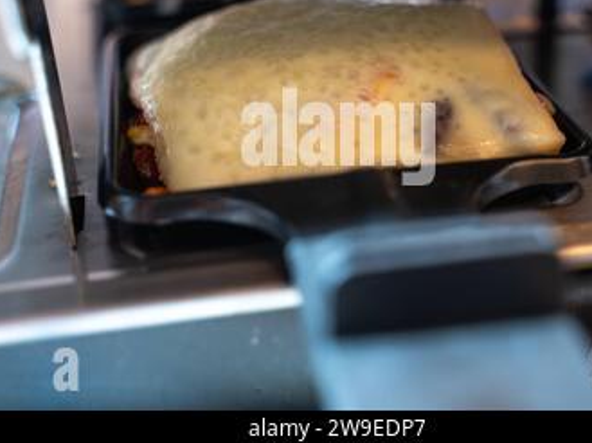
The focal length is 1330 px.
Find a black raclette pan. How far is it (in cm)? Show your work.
Position in the image: (304, 193)
Edges: (99, 186), (578, 186)
Apparent size = 578 - 99 = 479 px
Physical size ~ 9.5 cm
Depth = focal length * physical size / apparent size = 1330 * 9.5 / 479 = 26.4 cm
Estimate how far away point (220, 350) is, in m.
0.27
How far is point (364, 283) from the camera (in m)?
0.22
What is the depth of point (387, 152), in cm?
28.1
